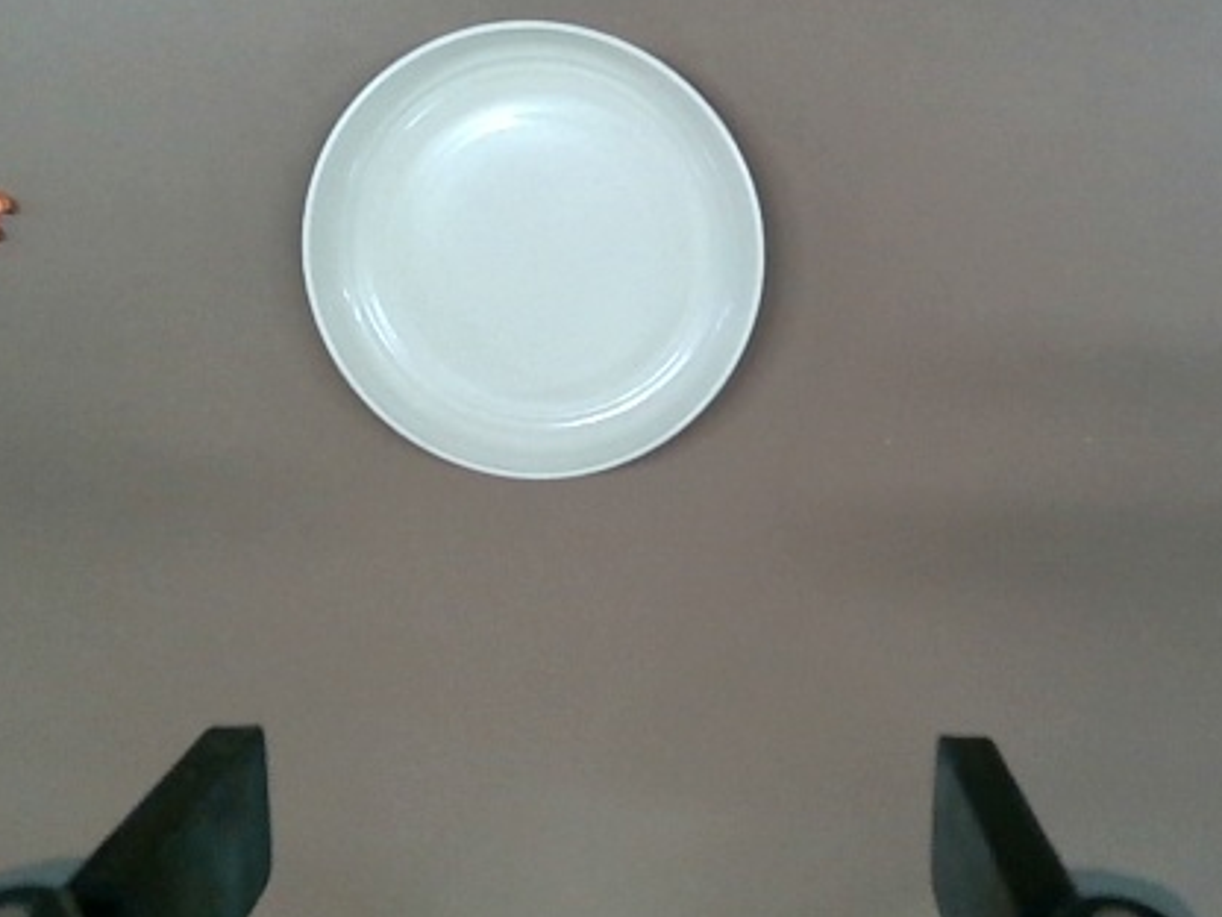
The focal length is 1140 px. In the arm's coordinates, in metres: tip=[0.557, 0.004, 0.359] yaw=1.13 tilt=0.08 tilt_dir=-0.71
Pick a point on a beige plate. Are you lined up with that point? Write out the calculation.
Beige plate: at (536, 248)
Going straight down, the gripper lands at: (670, 325)
Offset right in the picture ≈ -0.060 m
Offset up in the picture ≈ 0.036 m
Picture right, in the arm's axes = (cos(yaw), sin(yaw)) = (cos(1.13), sin(1.13)) = (0.427, 0.904)
Picture up, in the arm's axes = (-sin(yaw), cos(yaw)) = (-0.904, 0.427)
Move = offset right × picture right + offset up × picture up = -0.060 × (0.427, 0.904) + 0.036 × (-0.904, 0.427) = (-0.058, -0.039) m
Goal = tip + move = (0.557, 0.004) + (-0.058, -0.039) = (0.499, -0.035) m
Distance to move = √((-0.058)² + (-0.039)²) = 0.070 m
Lined up (within 0.02 m)? 0.070 ≥ 0.02, so no
